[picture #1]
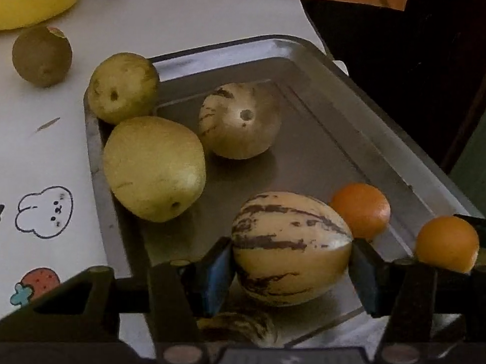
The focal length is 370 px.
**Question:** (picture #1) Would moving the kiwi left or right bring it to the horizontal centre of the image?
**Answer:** right

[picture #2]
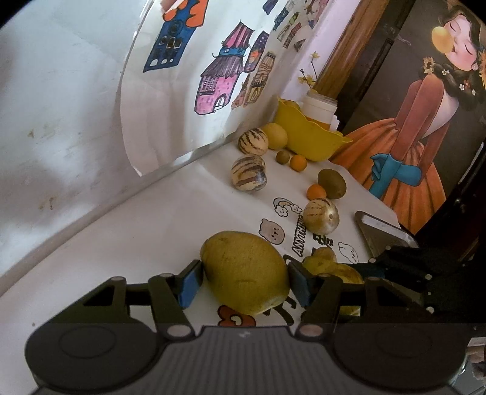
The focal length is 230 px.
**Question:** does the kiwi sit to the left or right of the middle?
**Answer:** right

